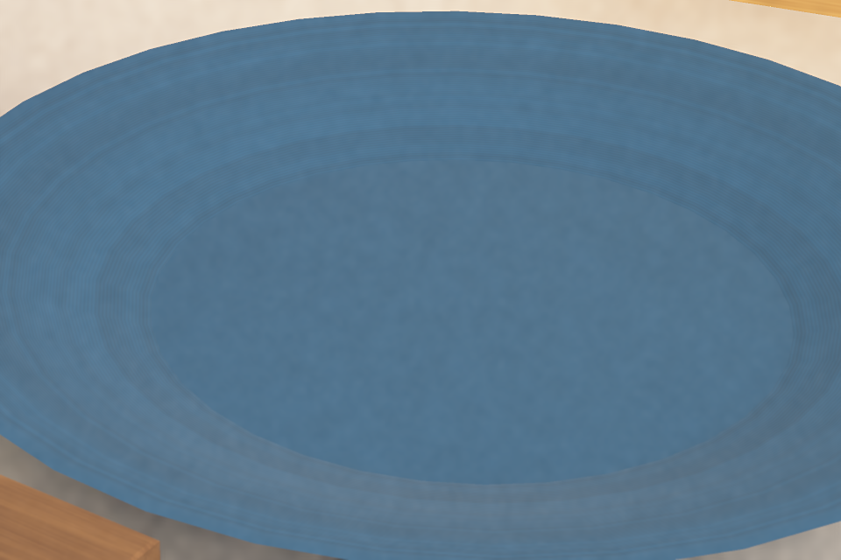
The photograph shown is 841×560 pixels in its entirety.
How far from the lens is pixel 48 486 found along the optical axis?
16.38 inches

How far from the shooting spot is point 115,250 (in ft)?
1.58

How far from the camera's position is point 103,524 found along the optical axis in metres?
0.32

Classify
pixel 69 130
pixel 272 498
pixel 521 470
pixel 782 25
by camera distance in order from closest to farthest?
pixel 272 498
pixel 521 470
pixel 69 130
pixel 782 25

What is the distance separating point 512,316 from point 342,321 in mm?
36

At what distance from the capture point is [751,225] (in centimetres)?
50.4

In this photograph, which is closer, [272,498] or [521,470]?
[272,498]

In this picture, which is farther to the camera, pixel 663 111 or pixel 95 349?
pixel 663 111

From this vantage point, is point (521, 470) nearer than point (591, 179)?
Yes

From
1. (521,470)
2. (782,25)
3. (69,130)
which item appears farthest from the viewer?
(782,25)

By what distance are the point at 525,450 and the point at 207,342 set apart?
2.95 inches

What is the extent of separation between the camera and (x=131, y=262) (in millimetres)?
480

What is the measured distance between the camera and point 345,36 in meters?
0.56

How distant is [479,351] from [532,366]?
0.01 metres

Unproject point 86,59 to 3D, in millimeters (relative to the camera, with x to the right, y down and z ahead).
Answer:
(-90, -60, 590)

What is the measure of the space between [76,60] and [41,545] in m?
0.30

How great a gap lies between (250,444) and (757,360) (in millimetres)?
110

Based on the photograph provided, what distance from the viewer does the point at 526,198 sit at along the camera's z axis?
517mm

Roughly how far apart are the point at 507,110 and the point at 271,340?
0.12 metres

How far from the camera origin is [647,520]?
0.39 metres

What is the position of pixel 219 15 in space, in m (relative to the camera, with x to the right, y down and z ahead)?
(-0.057, -0.075, 0.619)

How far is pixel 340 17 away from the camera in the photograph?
22.19 inches

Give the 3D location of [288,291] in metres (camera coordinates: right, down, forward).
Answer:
(-0.029, 0.003, 0.475)
